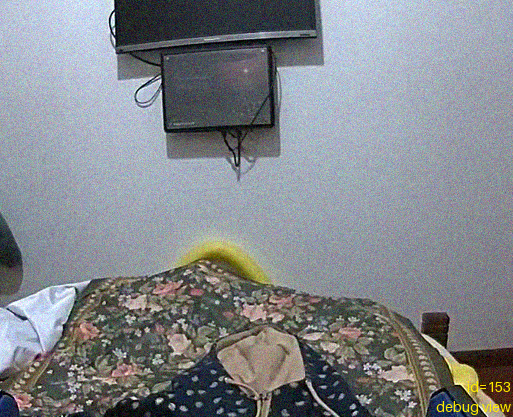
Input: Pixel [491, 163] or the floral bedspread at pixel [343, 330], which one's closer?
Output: the floral bedspread at pixel [343, 330]
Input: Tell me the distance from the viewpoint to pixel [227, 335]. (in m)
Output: 0.86m
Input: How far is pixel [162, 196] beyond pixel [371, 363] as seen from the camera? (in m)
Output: 1.08m
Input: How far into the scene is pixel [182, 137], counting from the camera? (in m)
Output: 1.79m
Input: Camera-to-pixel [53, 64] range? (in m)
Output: 1.79m
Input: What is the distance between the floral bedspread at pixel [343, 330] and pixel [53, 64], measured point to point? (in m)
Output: 1.57m
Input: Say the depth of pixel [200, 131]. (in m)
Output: 1.75m
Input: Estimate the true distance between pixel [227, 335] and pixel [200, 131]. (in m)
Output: 1.04m
